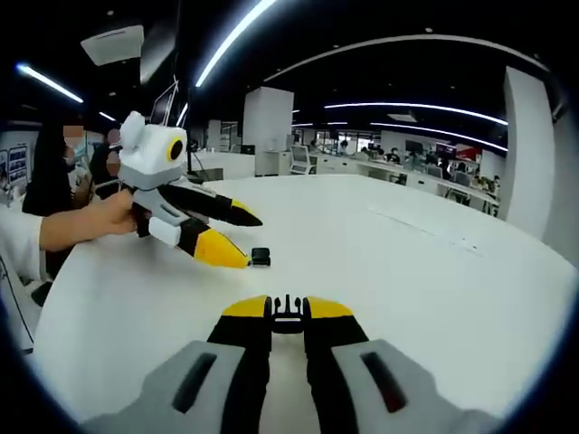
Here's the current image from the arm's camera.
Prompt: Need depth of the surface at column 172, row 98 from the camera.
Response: 21.8 in

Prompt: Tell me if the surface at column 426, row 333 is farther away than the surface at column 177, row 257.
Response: no

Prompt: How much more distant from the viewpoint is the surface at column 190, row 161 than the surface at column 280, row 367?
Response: 55.1 in

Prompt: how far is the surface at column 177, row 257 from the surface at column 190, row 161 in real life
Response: 62.6 in

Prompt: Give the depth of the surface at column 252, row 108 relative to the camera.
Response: 173.9 in

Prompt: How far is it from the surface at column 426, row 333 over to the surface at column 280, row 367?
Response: 4.6 in

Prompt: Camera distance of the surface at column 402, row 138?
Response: 178.6 in

